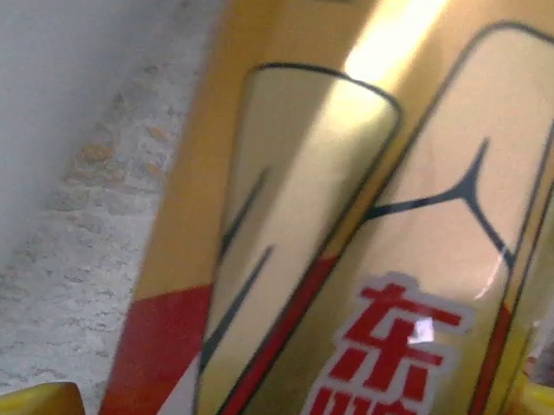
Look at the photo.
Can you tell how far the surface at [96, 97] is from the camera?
about 4.2 inches
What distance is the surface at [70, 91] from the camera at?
about 4.2 inches
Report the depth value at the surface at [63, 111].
about 4.2 inches
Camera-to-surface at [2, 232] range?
about 4.4 inches
